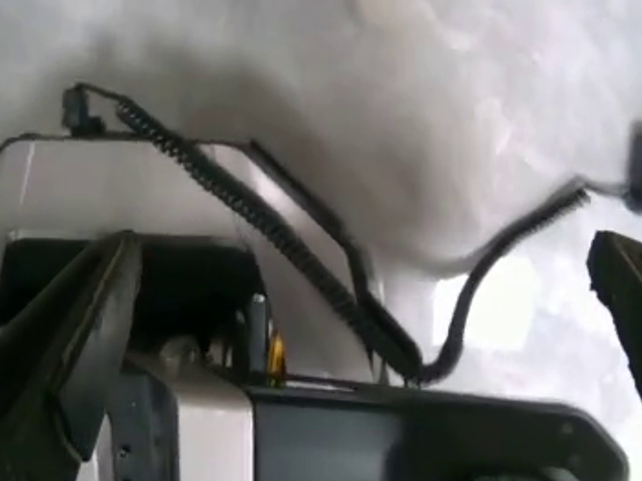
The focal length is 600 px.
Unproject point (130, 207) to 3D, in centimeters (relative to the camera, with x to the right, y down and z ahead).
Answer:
(-17.3, -3.0, 55.1)

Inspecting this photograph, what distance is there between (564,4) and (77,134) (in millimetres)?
557

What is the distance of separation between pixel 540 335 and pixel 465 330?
9.7cm

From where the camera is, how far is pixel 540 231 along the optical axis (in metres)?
0.75

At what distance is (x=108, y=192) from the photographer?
0.55m

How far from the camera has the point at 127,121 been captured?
55.3 cm

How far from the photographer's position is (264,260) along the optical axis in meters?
0.56

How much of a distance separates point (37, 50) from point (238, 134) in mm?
287

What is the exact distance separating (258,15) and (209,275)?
0.36 m

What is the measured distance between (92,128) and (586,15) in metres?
0.56

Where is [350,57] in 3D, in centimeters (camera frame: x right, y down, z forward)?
(3.6, -22.1, 73.4)

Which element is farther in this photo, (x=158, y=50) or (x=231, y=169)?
(x=158, y=50)

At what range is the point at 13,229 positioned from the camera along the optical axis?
56.4cm

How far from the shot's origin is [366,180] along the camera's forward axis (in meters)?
0.77

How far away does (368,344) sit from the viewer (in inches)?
23.36

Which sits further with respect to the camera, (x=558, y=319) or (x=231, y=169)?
(x=558, y=319)

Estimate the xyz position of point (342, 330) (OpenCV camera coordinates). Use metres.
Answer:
(0.022, 0.089, 0.588)

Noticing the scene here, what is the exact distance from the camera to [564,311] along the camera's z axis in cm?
77.1

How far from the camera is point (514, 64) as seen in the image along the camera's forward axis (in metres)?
0.72

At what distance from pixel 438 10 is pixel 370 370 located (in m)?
0.43
